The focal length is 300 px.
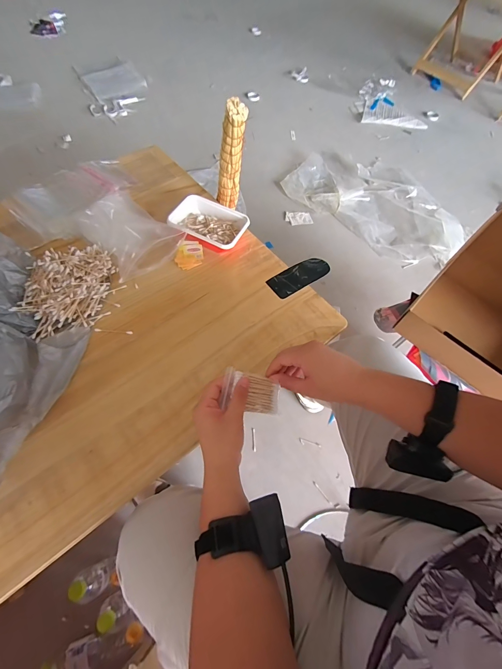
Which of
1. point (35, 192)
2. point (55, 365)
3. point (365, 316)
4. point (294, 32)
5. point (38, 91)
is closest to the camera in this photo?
point (55, 365)

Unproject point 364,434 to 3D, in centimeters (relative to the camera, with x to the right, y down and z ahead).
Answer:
(19.1, 16.8, 50.6)

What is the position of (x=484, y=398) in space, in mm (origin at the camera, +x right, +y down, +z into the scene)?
(266, 73, 344)

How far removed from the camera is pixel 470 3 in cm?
164.5

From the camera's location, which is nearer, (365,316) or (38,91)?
(365,316)

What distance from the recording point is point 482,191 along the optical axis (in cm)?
158.4

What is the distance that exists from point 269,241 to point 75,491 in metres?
1.19

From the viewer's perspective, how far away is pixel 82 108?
5.547 feet

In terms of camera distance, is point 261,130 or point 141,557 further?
point 261,130

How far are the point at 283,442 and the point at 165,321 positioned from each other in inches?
24.46

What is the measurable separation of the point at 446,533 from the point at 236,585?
23.8 centimetres

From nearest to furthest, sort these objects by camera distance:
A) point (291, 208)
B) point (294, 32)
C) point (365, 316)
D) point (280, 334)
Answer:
1. point (280, 334)
2. point (365, 316)
3. point (291, 208)
4. point (294, 32)

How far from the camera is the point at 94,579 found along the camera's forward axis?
687 millimetres

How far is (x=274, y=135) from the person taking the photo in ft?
5.90

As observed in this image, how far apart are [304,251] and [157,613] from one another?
1.30 meters

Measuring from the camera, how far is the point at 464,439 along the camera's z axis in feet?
1.10

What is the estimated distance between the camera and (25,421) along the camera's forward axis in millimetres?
465

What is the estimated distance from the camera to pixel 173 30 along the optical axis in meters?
2.06

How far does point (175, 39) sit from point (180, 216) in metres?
2.16

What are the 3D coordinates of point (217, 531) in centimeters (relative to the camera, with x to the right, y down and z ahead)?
(-3.9, 22.7, 34.8)

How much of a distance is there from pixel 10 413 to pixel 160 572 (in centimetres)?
30.9

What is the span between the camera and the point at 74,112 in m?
1.67

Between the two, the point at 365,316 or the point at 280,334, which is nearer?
the point at 280,334
